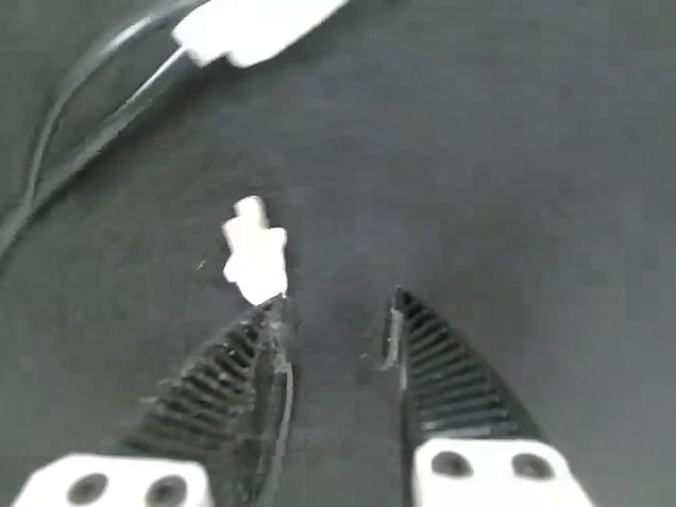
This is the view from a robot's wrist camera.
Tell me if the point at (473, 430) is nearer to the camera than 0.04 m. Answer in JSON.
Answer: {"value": false}
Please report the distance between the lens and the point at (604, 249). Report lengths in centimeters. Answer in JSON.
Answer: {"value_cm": 20.2}
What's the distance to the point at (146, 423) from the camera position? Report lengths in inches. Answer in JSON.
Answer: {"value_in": 3.4}
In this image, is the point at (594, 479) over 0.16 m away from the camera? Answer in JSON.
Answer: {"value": true}
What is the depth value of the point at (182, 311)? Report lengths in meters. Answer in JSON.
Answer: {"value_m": 0.173}
